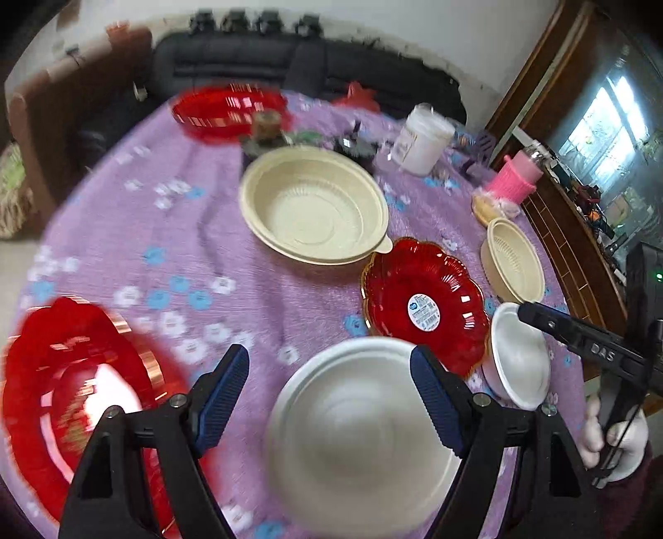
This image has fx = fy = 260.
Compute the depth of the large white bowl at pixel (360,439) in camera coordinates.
approx. 6.8 in
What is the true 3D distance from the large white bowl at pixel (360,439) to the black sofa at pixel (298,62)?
approx. 54.5 in
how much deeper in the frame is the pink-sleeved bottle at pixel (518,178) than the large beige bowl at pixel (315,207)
approx. 3.1 in
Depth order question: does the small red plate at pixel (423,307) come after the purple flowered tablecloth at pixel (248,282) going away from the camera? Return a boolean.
true
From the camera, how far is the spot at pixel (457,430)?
approx. 2.4 in
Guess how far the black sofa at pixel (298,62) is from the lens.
approx. 35.3 in
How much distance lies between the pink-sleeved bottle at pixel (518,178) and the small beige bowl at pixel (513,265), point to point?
approx. 6.9 in
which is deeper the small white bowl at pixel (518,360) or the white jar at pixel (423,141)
the white jar
